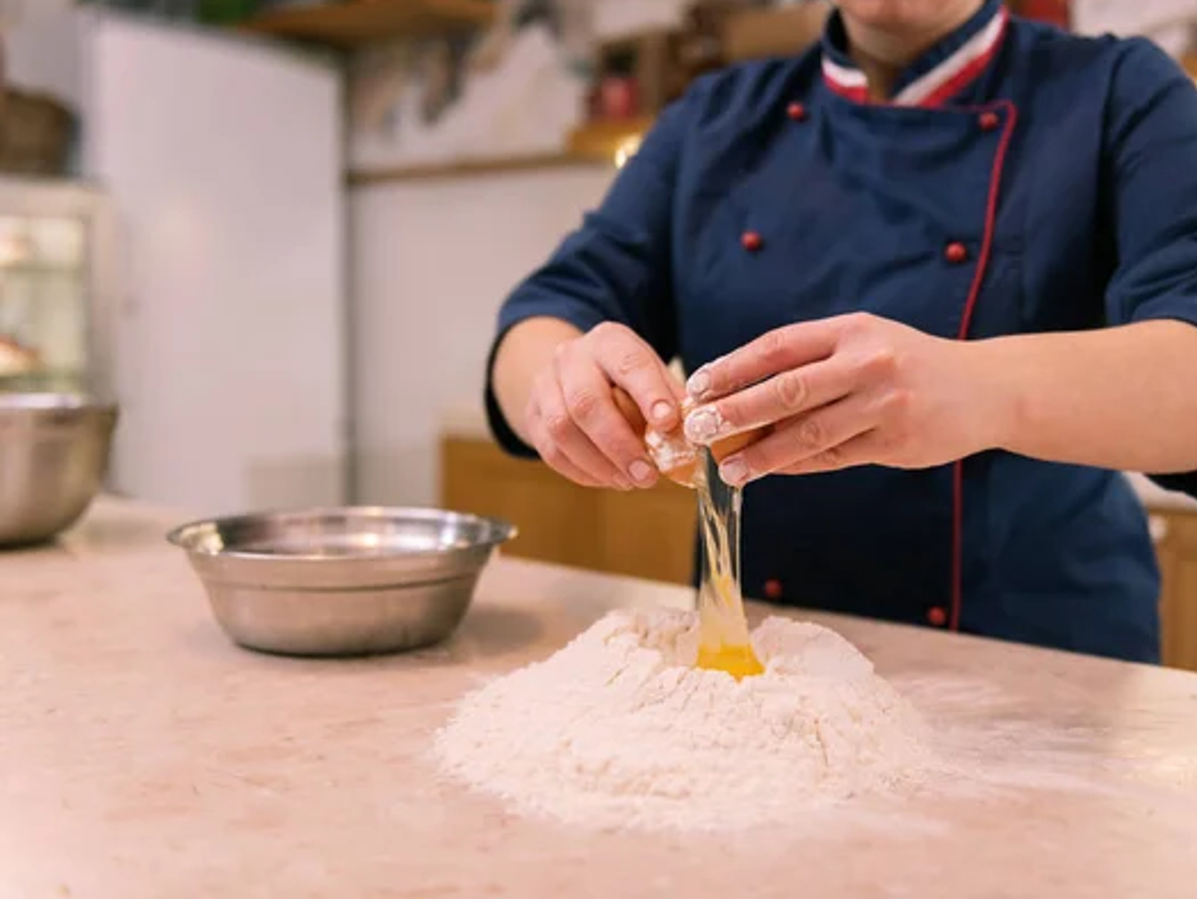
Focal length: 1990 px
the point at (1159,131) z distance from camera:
1.4 m.
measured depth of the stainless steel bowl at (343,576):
1.3 m.
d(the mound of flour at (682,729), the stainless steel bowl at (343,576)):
0.3 m.
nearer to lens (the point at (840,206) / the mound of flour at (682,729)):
The mound of flour at (682,729).
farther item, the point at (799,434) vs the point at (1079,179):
The point at (1079,179).
